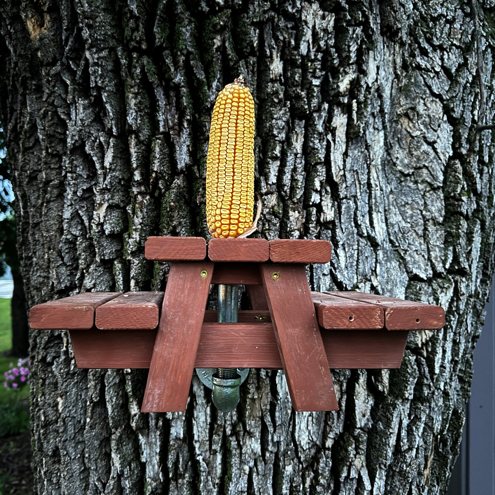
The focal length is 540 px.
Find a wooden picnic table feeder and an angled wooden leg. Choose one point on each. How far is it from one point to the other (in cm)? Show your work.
Wooden picnic table feeder: at (231, 331), depth ~ 56.0 cm
Angled wooden leg: at (178, 337), depth ~ 54.3 cm
Gap in the image plane ~ 5.4 cm
Depth gap = 56.0 - 54.3 = 1.7 cm
Distance = sqrt(gap in the image plane**2 + depth gap**2) = sqrt(5.4**2 + 1.7**2) = 5.7 cm
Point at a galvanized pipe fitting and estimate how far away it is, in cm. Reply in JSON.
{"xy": [226, 374], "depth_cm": 61.2}
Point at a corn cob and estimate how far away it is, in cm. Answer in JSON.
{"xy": [231, 163], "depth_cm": 59.0}
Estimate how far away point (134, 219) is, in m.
0.77
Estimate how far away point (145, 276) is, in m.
0.77
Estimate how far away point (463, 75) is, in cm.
83.1
